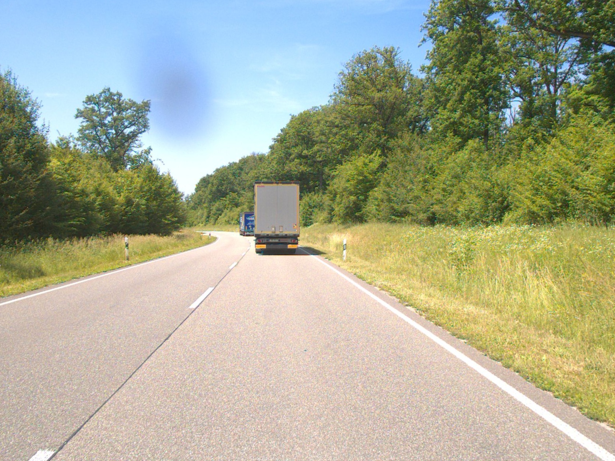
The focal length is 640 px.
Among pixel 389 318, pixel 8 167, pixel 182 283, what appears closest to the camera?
pixel 389 318

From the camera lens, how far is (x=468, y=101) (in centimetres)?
5843

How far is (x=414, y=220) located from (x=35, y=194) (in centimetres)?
2469

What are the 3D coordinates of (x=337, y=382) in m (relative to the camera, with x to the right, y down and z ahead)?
(0.30, 1.45, 6.37)

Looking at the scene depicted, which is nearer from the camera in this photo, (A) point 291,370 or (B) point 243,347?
(A) point 291,370

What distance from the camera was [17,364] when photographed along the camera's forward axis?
6.94 meters

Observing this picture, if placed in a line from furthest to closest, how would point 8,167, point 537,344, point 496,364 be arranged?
point 8,167
point 537,344
point 496,364

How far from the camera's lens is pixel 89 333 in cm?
919

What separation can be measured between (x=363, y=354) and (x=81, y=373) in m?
3.29

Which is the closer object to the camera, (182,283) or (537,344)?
(537,344)

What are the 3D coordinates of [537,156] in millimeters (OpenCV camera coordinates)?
(8389, -2570, 23449)

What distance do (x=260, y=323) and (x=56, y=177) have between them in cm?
3074

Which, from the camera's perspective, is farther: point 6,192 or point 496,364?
point 6,192

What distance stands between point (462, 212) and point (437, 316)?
21.1 m

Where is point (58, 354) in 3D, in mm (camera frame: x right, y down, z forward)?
(-3035, 1436, 7696)

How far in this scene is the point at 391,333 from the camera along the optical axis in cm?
942

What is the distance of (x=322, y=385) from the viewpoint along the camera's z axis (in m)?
6.22

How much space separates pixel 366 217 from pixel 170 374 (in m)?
58.8

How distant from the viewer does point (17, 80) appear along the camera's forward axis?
31.6 metres

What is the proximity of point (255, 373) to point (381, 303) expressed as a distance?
6.87 meters

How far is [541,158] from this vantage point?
24.0 meters

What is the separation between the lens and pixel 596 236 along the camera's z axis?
644 inches

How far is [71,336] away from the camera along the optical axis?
345 inches
